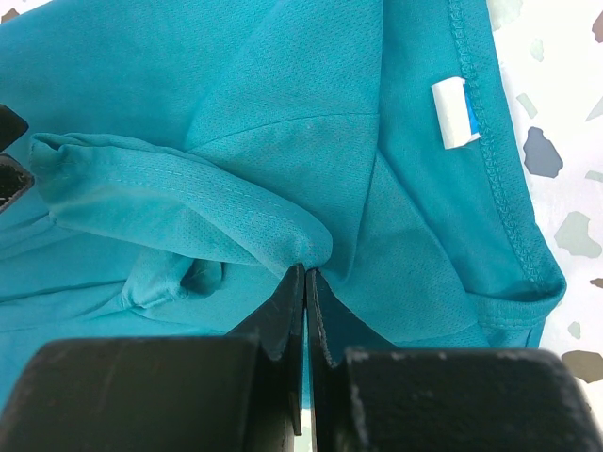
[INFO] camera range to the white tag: 14.1 centimeters.
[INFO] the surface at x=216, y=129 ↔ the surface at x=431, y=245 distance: 10.5 centimeters.
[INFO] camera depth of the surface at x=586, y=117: 14.0 centimeters.
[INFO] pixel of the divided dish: Not found.
